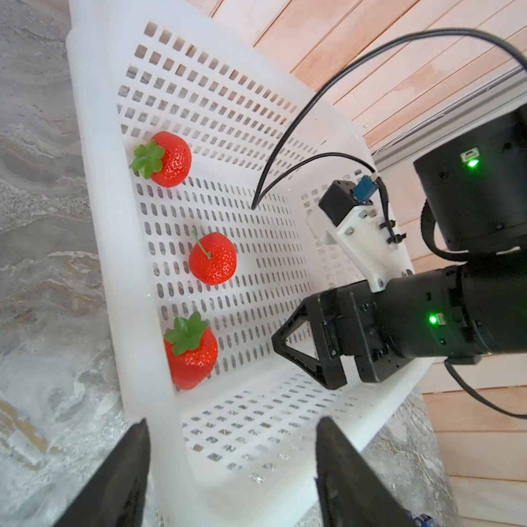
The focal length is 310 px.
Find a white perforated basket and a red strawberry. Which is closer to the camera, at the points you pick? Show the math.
White perforated basket: at (162, 72), depth: about 20.4 cm
Red strawberry: at (214, 255), depth: about 23.6 cm
Comparison: 20.4 < 23.6
Closer to the camera: white perforated basket
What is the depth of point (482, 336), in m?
0.174
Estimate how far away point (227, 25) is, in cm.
33.4
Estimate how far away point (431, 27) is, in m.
0.406
